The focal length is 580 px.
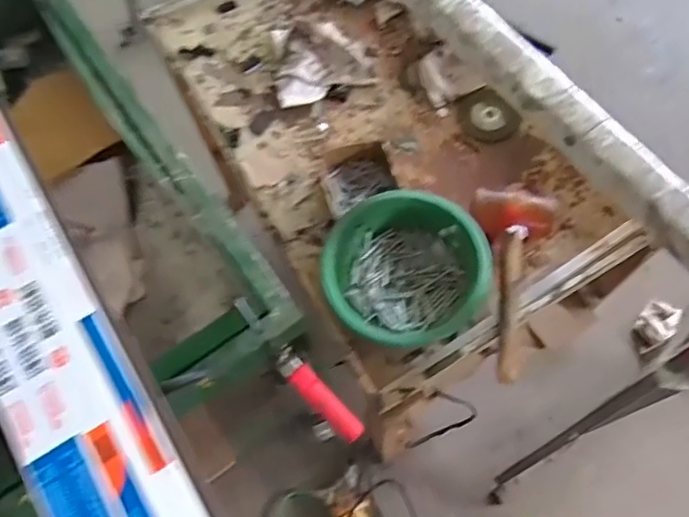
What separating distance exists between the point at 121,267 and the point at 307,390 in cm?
30.7

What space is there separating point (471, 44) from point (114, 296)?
57.4 cm

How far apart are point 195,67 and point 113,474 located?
0.76 meters

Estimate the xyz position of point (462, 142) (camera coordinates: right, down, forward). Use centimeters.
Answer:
(20.1, -19.7, 97.0)

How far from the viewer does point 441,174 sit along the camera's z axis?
954mm

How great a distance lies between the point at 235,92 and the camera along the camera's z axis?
3.439ft

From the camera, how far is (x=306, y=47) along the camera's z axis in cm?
103.6

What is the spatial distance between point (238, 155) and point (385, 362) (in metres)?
0.42

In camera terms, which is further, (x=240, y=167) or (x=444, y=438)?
(x=444, y=438)

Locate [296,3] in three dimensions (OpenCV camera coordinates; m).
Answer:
(-0.088, -0.480, 1.116)

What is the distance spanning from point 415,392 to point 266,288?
239mm

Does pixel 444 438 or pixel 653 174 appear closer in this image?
pixel 653 174

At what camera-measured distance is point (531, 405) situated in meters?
1.30

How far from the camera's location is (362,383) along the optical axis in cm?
77.7

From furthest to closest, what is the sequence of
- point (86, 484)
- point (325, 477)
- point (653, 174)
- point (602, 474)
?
1. point (325, 477)
2. point (602, 474)
3. point (653, 174)
4. point (86, 484)

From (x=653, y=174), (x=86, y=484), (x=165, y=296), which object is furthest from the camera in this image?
(x=165, y=296)

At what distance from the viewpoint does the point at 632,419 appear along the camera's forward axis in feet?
3.39

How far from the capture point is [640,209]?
63.1 cm

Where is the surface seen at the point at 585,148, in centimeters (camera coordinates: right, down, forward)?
(28.3, -13.0, 65.9)

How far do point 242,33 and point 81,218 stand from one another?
477 millimetres

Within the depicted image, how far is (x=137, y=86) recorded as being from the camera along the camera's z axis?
1.98 metres

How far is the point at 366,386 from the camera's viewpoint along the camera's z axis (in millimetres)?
776

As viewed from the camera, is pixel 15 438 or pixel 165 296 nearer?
pixel 15 438
